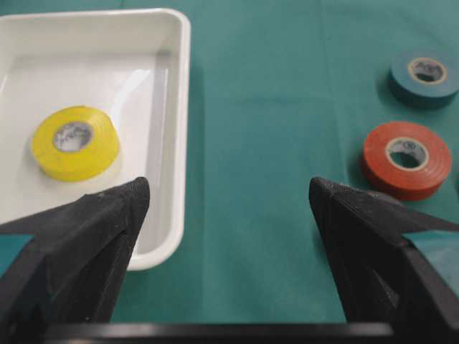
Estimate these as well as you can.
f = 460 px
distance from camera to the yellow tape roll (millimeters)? As far as I can tell, the yellow tape roll is 421 millimeters from the camera.
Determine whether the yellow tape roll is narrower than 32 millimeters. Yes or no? no
